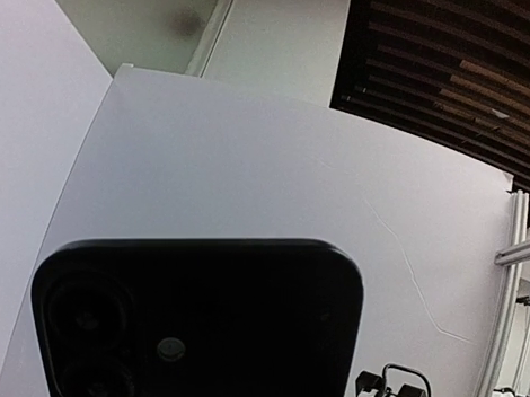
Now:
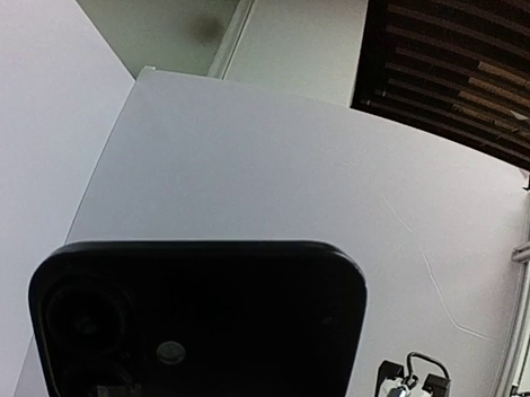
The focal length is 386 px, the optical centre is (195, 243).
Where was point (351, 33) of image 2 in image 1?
[333, 29]
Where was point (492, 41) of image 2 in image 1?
[475, 40]
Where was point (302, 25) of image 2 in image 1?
[283, 21]
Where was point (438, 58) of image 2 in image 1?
[419, 55]
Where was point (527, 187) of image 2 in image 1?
[510, 190]
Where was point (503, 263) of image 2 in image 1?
[486, 266]
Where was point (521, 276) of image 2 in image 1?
[504, 279]
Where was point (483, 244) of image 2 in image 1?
[465, 247]
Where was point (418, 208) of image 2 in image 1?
[401, 211]
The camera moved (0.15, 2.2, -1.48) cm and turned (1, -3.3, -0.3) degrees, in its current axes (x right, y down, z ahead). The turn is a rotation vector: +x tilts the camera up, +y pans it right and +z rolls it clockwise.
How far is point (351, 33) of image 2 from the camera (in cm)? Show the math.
Same point in image 1: (333, 29)
Lens distortion: too large to triangulate
Estimated depth ≈ 151.2 cm
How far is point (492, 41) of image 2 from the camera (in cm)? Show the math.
Same point in image 1: (475, 40)
Lens distortion: too large to triangulate
Estimated depth ≈ 135.9 cm
